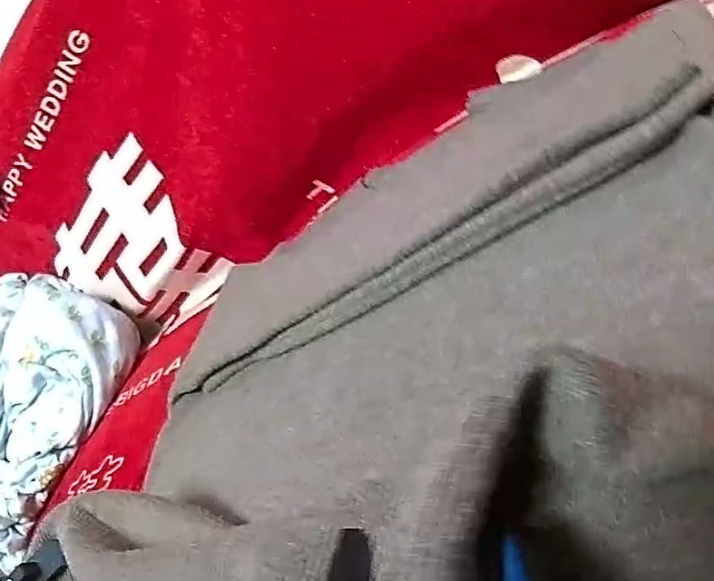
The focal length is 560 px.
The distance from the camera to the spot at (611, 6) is 38 cm.
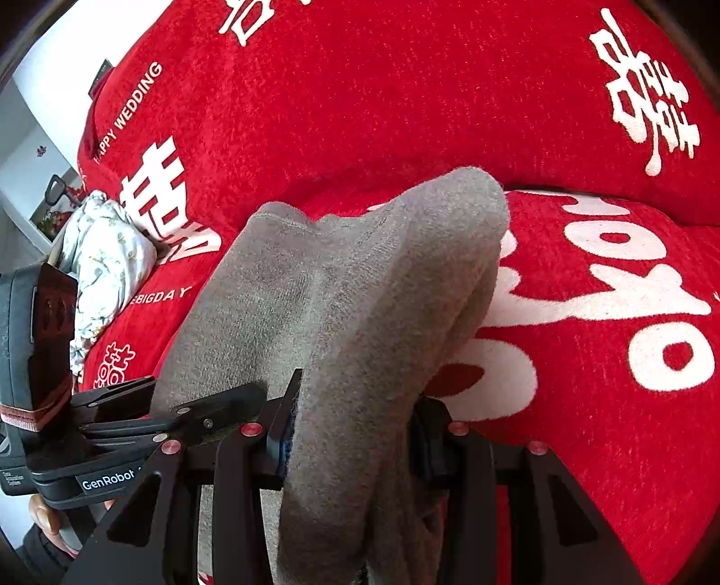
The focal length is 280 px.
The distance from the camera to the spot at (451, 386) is 16 cm.
